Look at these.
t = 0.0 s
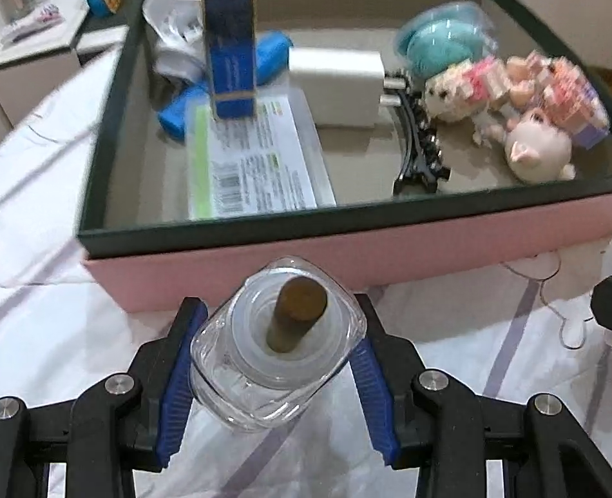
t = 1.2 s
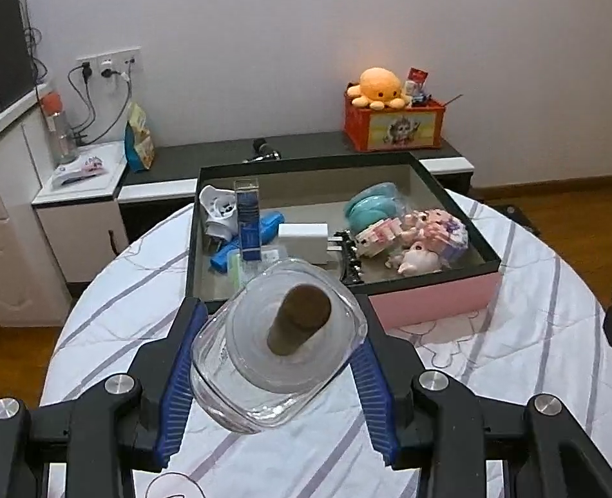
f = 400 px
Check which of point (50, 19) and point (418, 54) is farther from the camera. point (418, 54)
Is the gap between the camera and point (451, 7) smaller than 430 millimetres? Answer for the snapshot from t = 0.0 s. yes
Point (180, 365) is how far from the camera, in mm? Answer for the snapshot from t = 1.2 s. 90 millimetres
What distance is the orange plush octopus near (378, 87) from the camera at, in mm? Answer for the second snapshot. 1207 millimetres
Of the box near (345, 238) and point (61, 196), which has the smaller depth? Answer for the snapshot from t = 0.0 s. the box near (345, 238)
